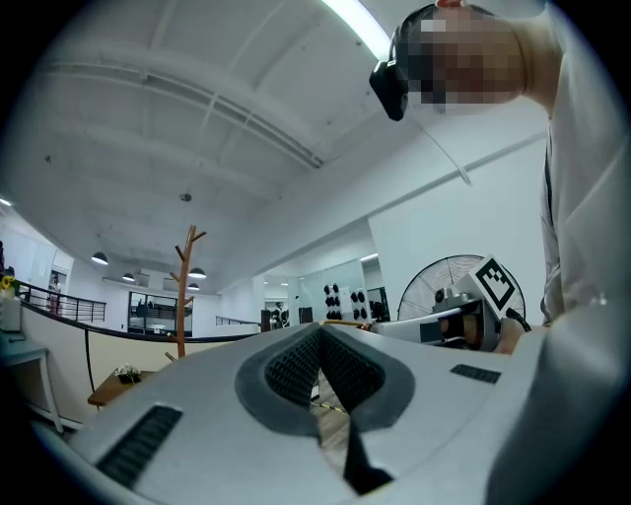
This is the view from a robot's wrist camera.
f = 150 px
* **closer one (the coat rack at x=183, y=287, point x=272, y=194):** the coat rack at x=183, y=287
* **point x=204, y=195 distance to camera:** 2.7 m
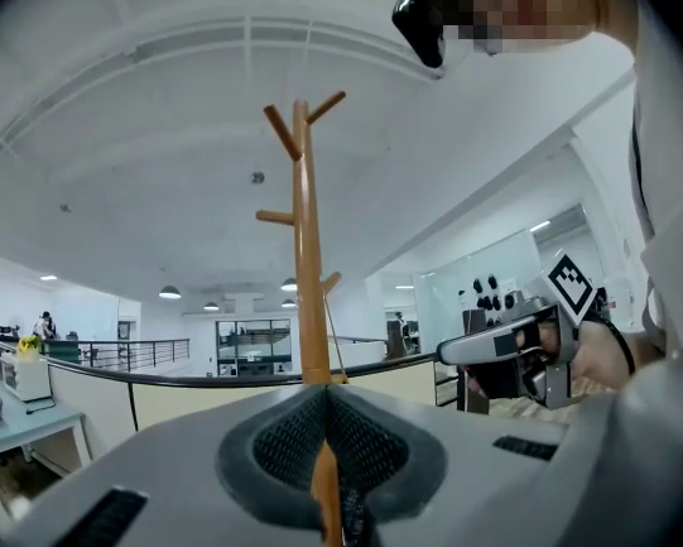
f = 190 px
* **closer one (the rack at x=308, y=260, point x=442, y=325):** the rack at x=308, y=260
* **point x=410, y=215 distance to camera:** 2.2 m
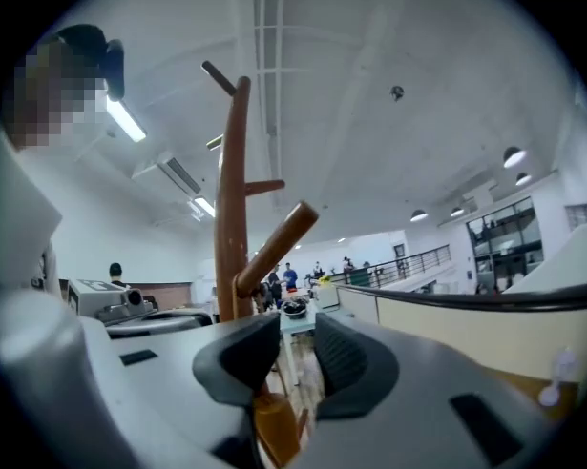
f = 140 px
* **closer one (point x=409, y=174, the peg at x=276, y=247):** the peg at x=276, y=247
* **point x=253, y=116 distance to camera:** 1.7 m
